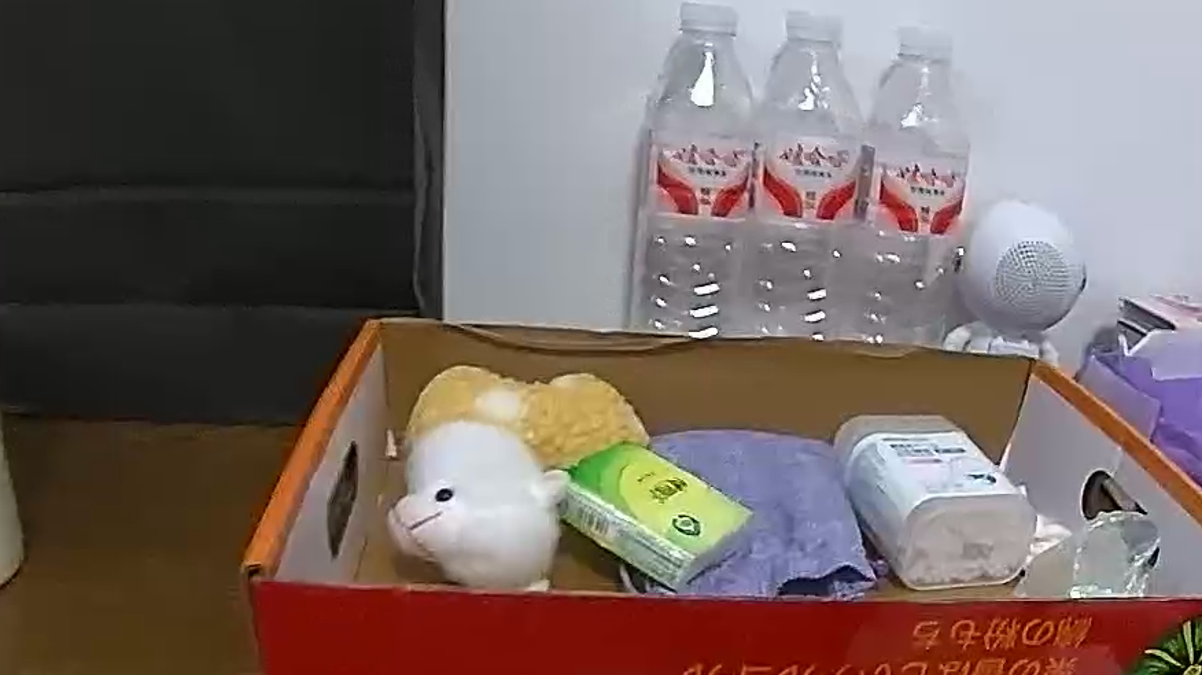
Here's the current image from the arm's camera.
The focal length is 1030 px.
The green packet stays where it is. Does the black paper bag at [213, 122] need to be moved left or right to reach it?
Right

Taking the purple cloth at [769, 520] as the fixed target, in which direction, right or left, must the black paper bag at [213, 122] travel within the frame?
Right

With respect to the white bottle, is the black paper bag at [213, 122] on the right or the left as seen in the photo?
Left

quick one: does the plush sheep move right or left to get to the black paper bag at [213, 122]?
Left

